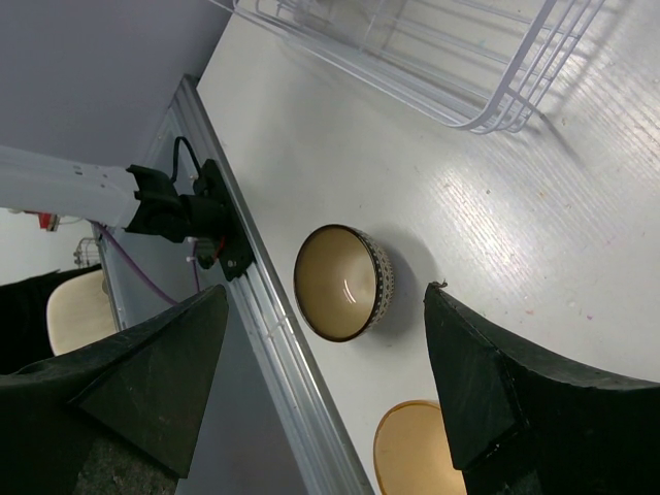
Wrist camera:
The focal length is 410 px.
Horizontal side of the fingertips where the dish rack at (475, 64) appears: right
The photo shows the dish rack at (475, 64), relative to the brown bowl at (342, 272), on the right.
